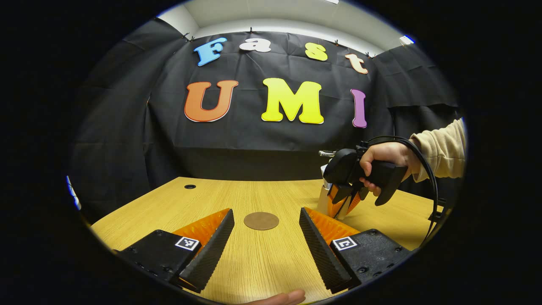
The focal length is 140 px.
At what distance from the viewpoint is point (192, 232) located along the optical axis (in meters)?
0.085

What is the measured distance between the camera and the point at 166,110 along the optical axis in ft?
1.638

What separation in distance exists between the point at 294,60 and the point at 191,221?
1032mm

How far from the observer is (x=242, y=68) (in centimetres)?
61.8

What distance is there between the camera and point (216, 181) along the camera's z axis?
0.599m

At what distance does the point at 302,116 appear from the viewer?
667 millimetres

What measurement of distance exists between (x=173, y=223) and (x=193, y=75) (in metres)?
0.808

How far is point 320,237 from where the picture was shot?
83mm

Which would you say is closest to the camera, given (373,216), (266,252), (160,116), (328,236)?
(328,236)

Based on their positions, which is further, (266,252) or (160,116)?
(160,116)

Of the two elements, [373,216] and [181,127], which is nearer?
[373,216]

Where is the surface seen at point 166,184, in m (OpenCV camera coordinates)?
(-0.438, 0.142, 0.442)

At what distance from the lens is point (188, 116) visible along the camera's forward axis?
0.558 meters

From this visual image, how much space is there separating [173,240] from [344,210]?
13.21 inches

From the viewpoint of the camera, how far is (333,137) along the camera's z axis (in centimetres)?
69.0

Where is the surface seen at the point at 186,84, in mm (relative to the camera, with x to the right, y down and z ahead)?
(-457, -441, 545)

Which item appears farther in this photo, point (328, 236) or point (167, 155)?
point (167, 155)

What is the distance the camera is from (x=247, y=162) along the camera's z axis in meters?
0.638

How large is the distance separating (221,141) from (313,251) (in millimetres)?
602

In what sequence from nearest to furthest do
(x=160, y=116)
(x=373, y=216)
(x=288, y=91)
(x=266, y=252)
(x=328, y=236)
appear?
1. (x=328, y=236)
2. (x=266, y=252)
3. (x=373, y=216)
4. (x=160, y=116)
5. (x=288, y=91)

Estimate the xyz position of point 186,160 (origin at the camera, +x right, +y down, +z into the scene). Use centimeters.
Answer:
(-40.1, 2.9, 57.5)

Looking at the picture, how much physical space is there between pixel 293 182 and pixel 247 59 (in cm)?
86.0

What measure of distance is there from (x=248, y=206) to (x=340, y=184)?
267 mm
